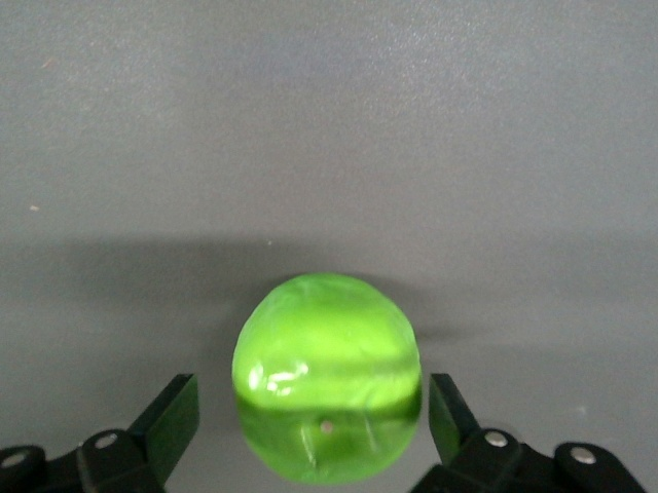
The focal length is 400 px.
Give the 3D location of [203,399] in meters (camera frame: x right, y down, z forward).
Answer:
(-0.064, 0.076, 0.198)

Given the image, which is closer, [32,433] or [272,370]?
[272,370]

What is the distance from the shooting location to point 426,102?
0.572 ft

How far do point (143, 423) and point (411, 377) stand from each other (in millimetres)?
86

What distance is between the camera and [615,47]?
0.17 m

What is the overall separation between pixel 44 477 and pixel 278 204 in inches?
4.81

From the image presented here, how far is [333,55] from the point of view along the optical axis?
170 millimetres

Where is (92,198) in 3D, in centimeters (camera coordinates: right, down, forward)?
(-10.9, -2.2, 17.9)

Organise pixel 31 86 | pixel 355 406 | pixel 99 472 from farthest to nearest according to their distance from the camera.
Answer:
pixel 31 86 → pixel 355 406 → pixel 99 472

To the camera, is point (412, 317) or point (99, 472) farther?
point (412, 317)

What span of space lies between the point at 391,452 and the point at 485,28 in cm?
17.4

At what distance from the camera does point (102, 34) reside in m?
0.17

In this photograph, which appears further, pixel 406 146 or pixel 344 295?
pixel 406 146

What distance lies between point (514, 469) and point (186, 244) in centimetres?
15.2

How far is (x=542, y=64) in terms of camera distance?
17.2cm

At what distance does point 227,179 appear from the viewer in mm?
179

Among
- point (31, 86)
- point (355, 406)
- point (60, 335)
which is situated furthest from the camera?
point (60, 335)

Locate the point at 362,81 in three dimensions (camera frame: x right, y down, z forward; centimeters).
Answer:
(1.3, -7.2, 17.2)

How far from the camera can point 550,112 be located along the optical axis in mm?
176

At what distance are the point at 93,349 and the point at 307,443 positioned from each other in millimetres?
129

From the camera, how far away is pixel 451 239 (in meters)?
0.19

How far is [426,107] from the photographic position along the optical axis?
175mm

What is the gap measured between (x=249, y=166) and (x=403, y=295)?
0.306 feet
